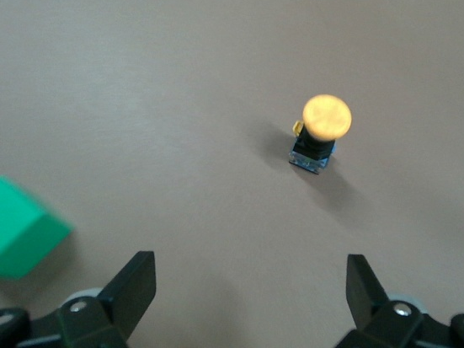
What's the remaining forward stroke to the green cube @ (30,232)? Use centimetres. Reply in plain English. The approach depth from the fingertips to the green cube @ (30,232) is about 5.0 centimetres.
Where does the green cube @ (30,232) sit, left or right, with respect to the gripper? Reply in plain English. The lateral correction needed for the green cube @ (30,232) is to the left.
